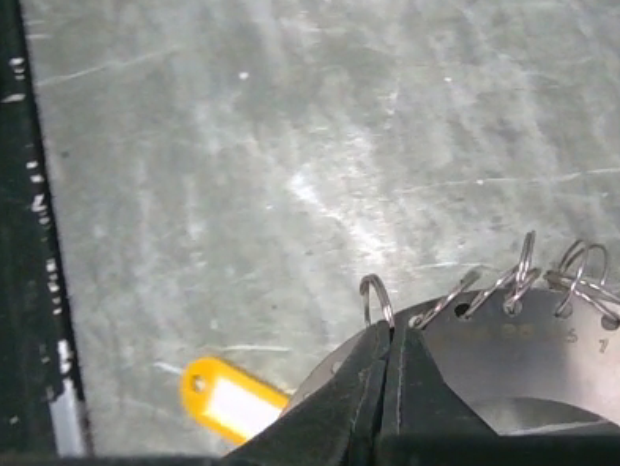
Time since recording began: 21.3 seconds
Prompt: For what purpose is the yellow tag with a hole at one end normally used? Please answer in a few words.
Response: Labelling keys

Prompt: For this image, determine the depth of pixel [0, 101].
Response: 266 mm

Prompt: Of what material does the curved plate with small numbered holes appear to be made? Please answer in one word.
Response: Metal

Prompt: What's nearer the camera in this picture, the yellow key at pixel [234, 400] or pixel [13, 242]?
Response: the yellow key at pixel [234, 400]

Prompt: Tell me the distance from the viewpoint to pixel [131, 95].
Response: 245 mm

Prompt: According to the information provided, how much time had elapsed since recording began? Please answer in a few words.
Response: 21.3 seconds

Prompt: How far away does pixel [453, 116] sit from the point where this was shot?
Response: 197 mm

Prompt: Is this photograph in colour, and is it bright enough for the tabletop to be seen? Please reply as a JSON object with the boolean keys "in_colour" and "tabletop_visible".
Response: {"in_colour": true, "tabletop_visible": true}

